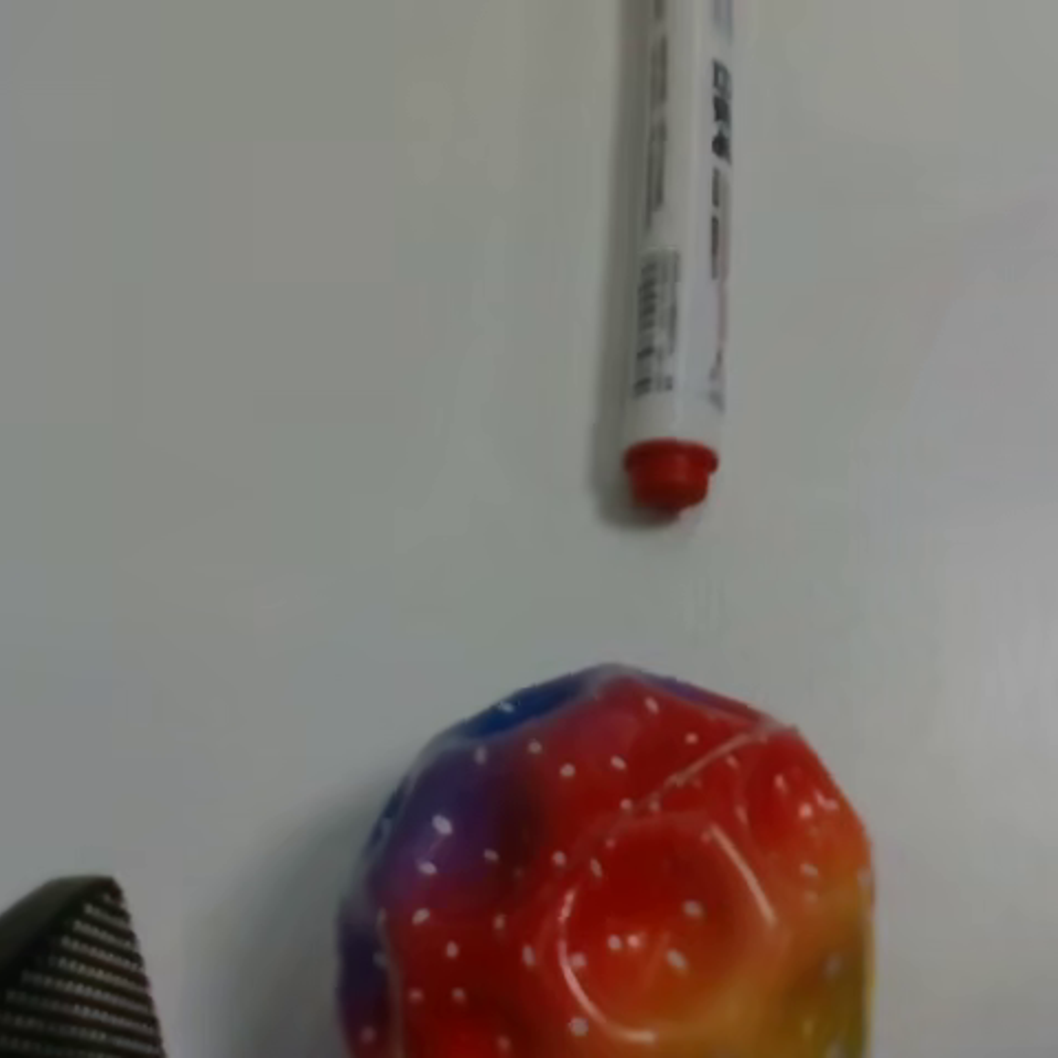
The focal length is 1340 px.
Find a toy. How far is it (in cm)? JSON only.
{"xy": [616, 869], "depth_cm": 13.9}
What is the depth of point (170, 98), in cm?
22.3
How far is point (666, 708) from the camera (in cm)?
15.2
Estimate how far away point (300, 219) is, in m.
0.22
